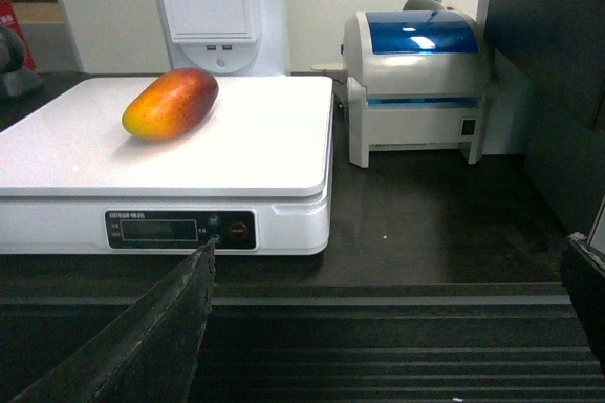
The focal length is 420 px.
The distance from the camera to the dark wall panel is 11 inches.
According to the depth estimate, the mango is 16 inches from the camera.
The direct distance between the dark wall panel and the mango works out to 14 inches.
